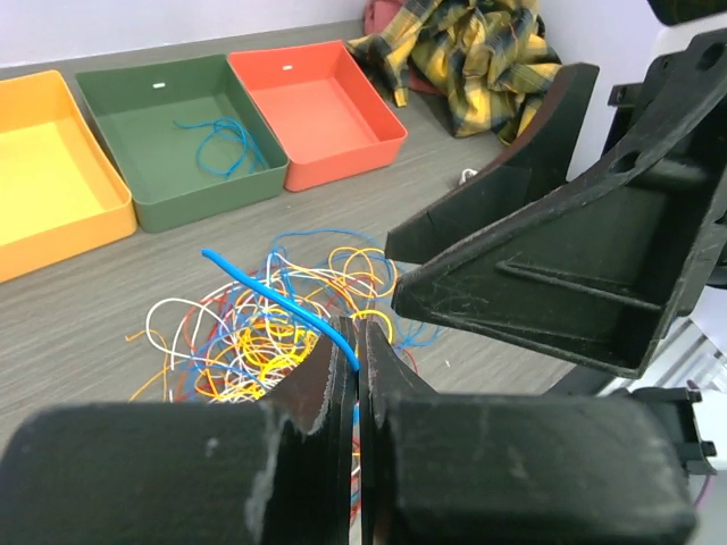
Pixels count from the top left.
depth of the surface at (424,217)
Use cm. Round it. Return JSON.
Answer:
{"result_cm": 21}
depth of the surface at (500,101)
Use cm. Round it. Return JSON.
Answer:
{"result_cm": 71}
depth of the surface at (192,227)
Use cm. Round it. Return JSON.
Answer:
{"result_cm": 53}
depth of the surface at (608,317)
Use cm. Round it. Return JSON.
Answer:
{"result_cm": 15}
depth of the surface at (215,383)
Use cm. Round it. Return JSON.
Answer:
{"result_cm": 45}
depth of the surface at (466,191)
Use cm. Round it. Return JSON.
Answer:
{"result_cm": 20}
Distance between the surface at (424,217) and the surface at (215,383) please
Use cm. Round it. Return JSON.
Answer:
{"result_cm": 33}
